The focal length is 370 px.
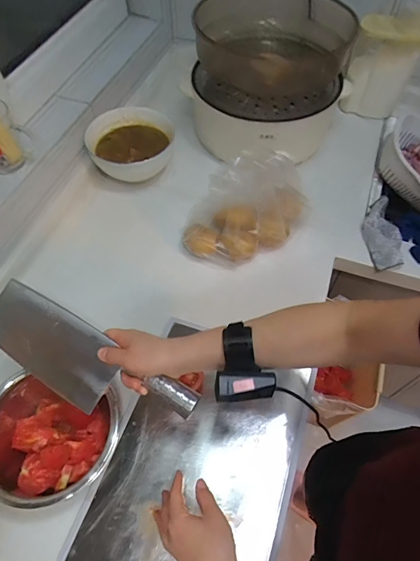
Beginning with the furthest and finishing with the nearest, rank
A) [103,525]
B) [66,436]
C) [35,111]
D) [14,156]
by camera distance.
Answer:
[35,111] → [14,156] → [66,436] → [103,525]

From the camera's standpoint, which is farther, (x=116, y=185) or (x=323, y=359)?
(x=116, y=185)

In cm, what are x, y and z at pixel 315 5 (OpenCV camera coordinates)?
(20.5, -53.5, 75.6)

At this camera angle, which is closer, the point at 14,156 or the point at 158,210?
the point at 14,156

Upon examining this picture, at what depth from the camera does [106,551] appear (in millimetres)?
472

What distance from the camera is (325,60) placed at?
0.835m

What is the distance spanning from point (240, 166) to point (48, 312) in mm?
387

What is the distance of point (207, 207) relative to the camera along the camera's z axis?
2.352ft

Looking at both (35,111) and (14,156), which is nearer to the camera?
(14,156)

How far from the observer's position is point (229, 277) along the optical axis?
0.832 m

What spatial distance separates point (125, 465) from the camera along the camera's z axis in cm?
53.3

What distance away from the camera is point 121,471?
529 millimetres

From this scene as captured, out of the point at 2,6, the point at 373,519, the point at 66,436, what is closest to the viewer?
the point at 373,519

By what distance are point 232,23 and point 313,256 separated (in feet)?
1.748

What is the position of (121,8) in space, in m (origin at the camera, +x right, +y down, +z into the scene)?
(-0.207, -0.632, 0.904)

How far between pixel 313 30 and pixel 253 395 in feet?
2.536

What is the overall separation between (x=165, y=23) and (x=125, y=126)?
1.009ft

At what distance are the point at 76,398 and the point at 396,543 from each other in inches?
15.53

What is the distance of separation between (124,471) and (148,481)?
0.123 ft

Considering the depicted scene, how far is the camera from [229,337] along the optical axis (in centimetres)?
43.8

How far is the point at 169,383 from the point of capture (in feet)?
1.524

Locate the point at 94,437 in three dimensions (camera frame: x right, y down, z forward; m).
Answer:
(-0.177, 0.240, 0.557)

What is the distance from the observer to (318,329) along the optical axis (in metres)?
0.410
